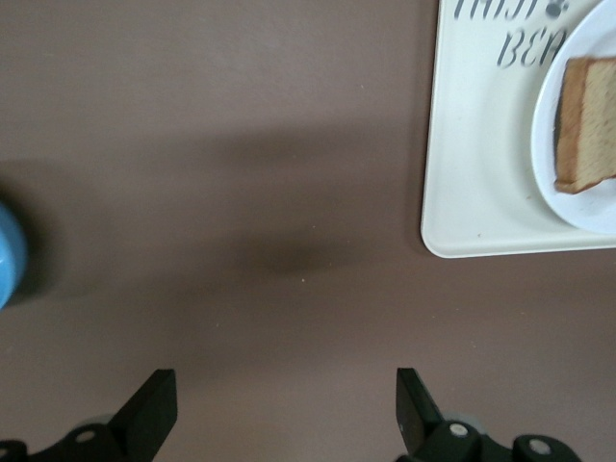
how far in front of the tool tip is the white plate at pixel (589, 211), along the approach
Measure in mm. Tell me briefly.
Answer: Still 215 millimeters.
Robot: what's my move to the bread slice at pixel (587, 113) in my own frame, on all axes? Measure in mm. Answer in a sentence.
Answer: The bread slice at pixel (587, 113) is 248 millimeters right, 153 millimeters up and 169 millimeters forward.
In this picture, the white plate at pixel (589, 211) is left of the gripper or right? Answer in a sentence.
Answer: Pretty sure it's right.
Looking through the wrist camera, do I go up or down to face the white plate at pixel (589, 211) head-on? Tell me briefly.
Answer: Up from the camera's view.
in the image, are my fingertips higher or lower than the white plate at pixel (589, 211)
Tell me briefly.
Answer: The fingertips are lower in the image.
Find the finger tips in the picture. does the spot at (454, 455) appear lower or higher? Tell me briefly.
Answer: In the picture, the spot at (454, 455) appears lower than the finger tips.
